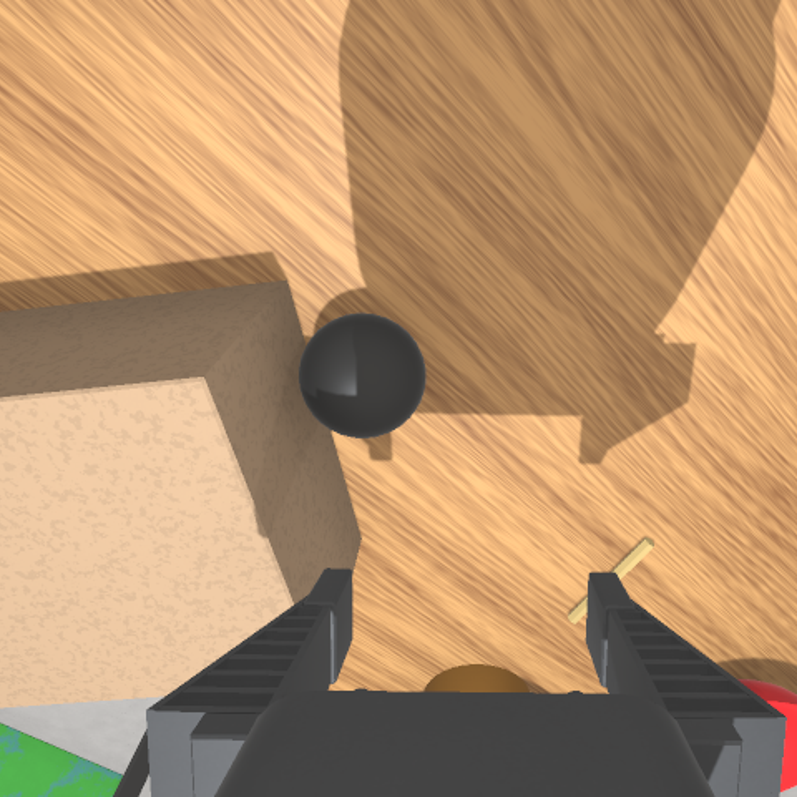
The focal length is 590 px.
Prompt: how to center the jaws on the box at (130,492)? left or right, up or down, how much
[centimetres] Round it.
Response: Left by 9 centimetres, then up by 3 centimetres

Prompt: Check whether the driver bit at (621,570) sits less than 6.1 centimetres away from the jaw tips. Answer yes or no.
Response: No

Prompt: what in-plane offset gets the end effector aligned with the ball at (362,376) in the wrist cam view
[centimetres] Round it.
Response: Left by 3 centimetres, then up by 6 centimetres

Prompt: What is the depth gap between the gripper fingertips and the ball at (362,376), along the approach direction only in centimetres? Round it.
Response: About 2 centimetres

Prompt: Can you tell me the distance from the gripper's fingers to point (354,525) in centimetres? Round it.
Response: About 10 centimetres

Prompt: Would moving the gripper 7 centimetres in its pointing direction leave it still before point (128,684)? Answer yes or no.
Response: No

Prompt: How far do the fingertips need to slide left or right to match up with point (128,684) in centimetres? Round it.
Response: Left by 11 centimetres

